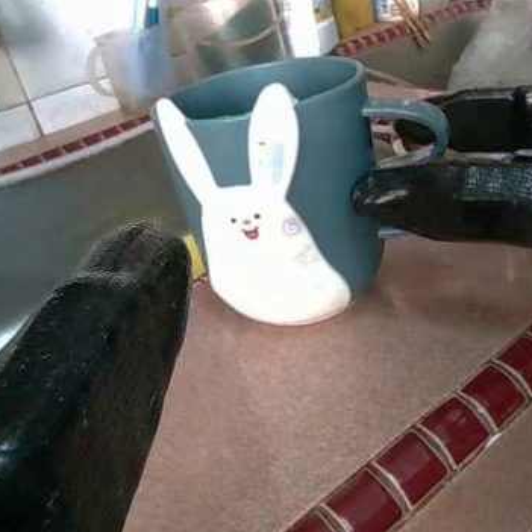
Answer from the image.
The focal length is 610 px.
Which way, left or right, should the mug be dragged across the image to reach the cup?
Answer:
left
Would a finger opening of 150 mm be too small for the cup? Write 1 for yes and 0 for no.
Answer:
0
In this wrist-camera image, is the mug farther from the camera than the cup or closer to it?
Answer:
closer
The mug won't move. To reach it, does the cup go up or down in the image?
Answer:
down
